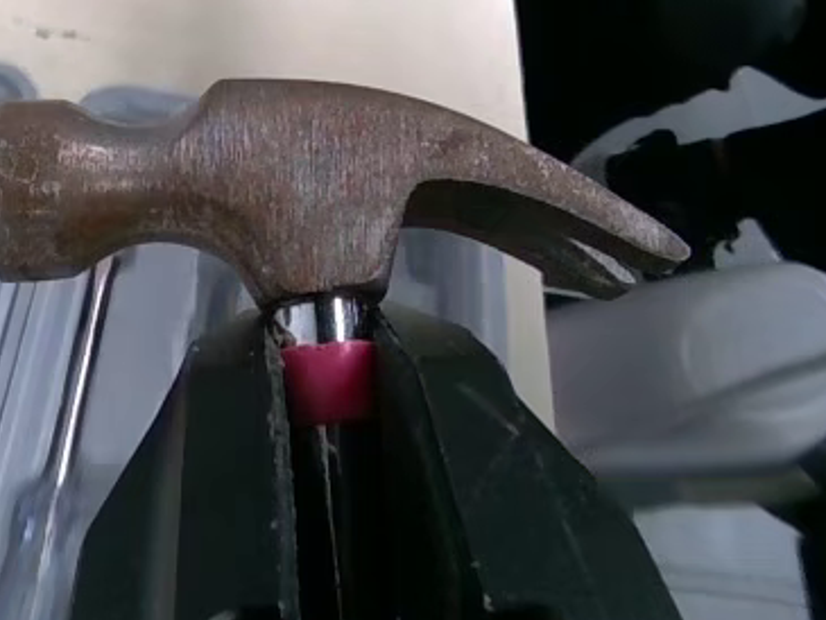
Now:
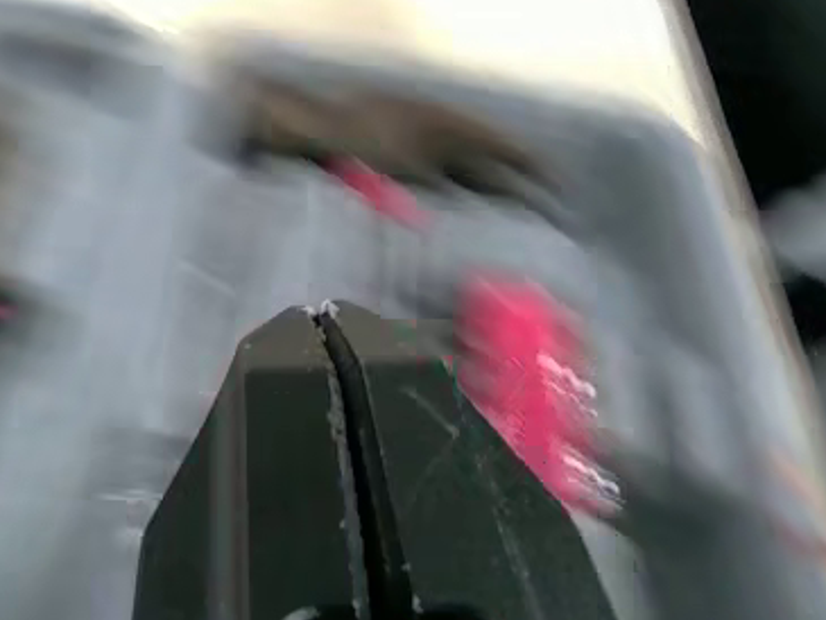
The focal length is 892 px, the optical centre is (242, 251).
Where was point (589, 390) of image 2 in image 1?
hidden
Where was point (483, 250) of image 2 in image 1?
hidden
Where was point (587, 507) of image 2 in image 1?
hidden
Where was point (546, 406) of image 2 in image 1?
hidden
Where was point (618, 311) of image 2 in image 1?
hidden
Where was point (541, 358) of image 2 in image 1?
hidden
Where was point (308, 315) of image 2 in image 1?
on the gripper
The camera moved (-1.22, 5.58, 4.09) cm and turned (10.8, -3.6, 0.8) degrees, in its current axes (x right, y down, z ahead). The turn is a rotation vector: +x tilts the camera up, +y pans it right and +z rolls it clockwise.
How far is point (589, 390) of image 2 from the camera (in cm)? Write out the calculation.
Same point in image 1: hidden, so can't triangulate
Estimated depth ≈ 15.3 cm
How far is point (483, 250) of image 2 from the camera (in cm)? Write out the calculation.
Same point in image 1: hidden, so can't triangulate
Estimated depth ≈ 17.4 cm
